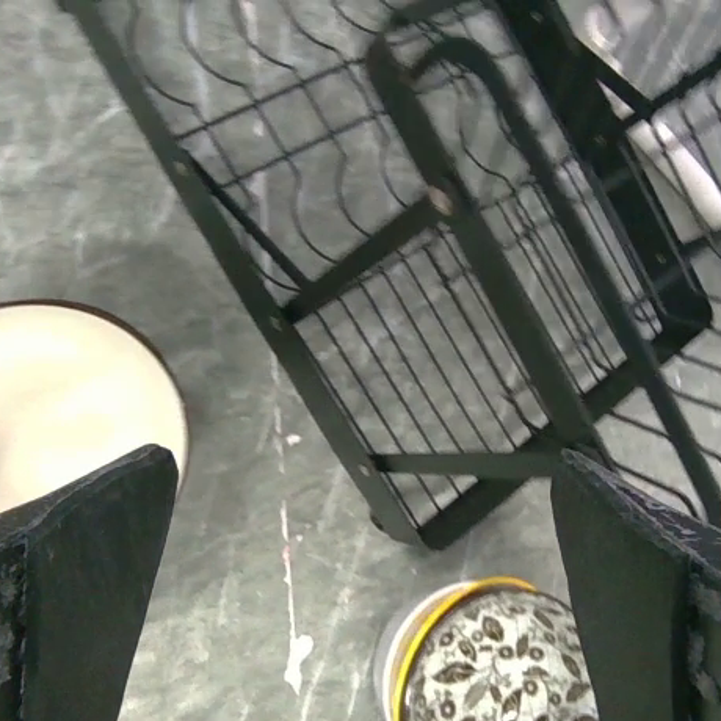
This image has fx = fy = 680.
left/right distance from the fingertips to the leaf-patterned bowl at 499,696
2.9 in to the right
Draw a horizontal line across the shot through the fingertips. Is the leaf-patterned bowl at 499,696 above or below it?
below
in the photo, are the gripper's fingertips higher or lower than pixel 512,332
lower
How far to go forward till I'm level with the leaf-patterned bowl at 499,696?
1.2 in
